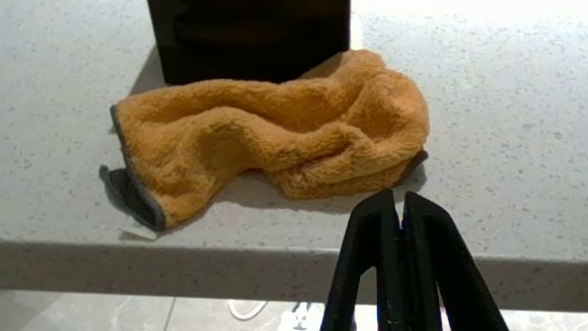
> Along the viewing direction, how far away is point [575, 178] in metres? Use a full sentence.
Along the camera's viewing axis, point [575, 178] is 0.370 meters out.
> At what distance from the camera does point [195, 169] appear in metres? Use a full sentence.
The image puts point [195, 169] at a depth of 0.338 meters.
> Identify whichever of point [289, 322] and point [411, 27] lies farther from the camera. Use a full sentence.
Comparing how far point [289, 322] and point [411, 27] are from the camera, the farther is point [289, 322].
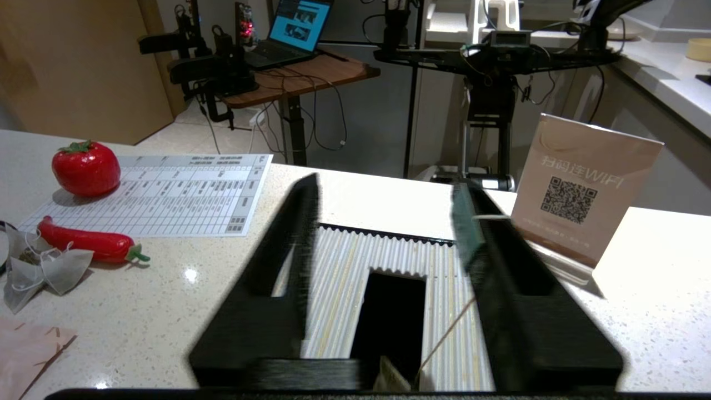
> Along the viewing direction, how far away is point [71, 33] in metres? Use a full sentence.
Along the camera's viewing axis, point [71, 33] is 1.821 meters out.
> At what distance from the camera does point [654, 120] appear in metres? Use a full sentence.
The image puts point [654, 120] at a depth of 0.976 meters.
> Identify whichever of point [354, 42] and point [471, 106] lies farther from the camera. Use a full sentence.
Comparing how far point [354, 42] and point [471, 106] are from the camera, the farther is point [354, 42].
